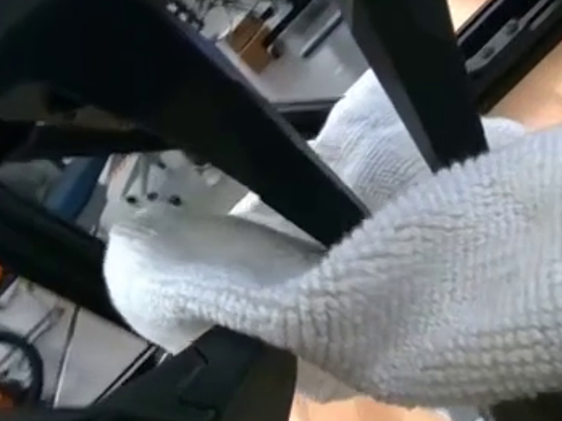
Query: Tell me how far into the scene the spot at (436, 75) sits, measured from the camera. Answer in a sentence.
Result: The spot at (436, 75) sits 9.3 cm from the camera.
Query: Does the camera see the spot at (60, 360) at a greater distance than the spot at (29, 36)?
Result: Yes.
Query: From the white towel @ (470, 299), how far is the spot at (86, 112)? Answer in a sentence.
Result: The white towel @ (470, 299) and the spot at (86, 112) are 6.7 cm apart.
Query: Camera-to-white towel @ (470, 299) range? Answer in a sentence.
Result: Along the camera's viewing axis, the white towel @ (470, 299) is 7.0 cm out.
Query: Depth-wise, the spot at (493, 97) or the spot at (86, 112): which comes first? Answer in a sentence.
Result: Looking at the spot at (493, 97) and the spot at (86, 112), what sits nearer the lens is the spot at (86, 112).
